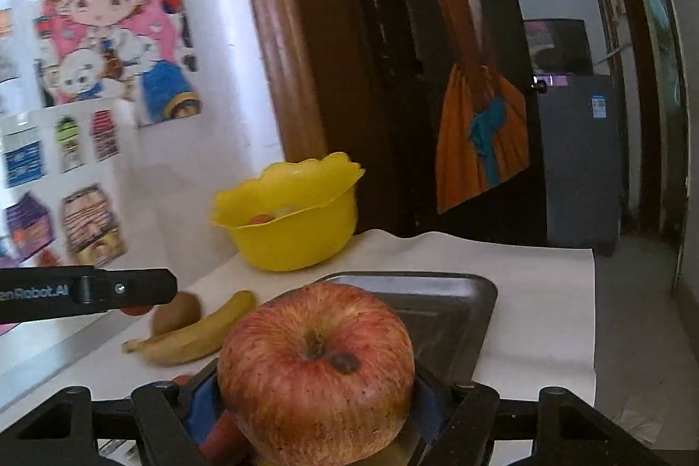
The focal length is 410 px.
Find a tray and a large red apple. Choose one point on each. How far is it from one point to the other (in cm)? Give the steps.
Tray: pixel (447, 312), depth ≈ 36.1 cm
Large red apple: pixel (316, 378), depth ≈ 9.6 cm
Difference across the image ≈ 12.2 cm
Depth difference = 36.1 - 9.6 = 26.5 cm
Total distance = √(difference across the image² + depth difference²) = √(12.2² + 26.5²) = 29.2 cm
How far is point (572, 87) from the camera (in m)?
1.344
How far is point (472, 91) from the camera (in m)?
0.917
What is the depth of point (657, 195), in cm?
158.6
